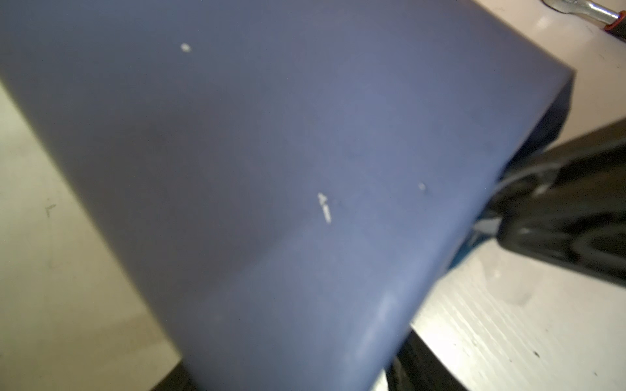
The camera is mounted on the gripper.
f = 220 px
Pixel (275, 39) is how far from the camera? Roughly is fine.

61 mm

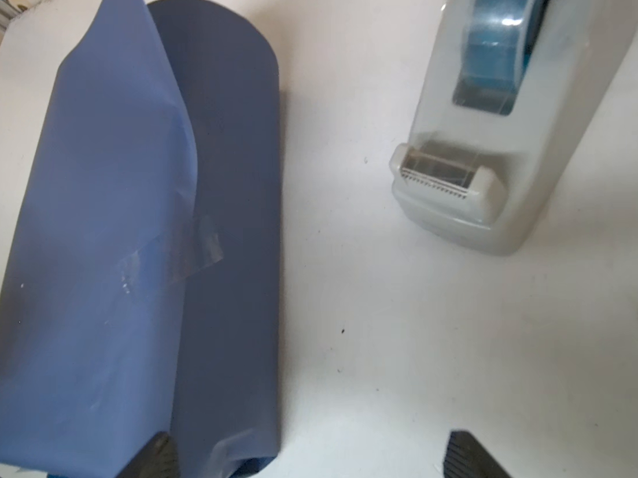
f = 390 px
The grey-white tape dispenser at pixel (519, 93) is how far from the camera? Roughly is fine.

133 mm

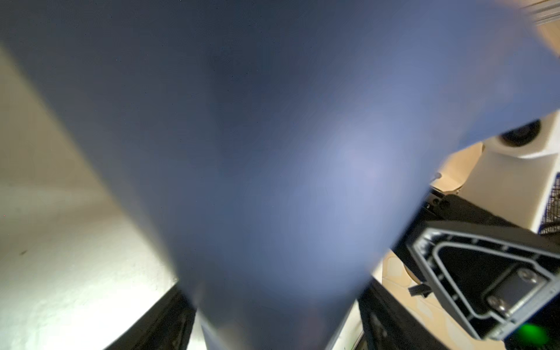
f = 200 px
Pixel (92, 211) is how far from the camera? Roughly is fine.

108 mm

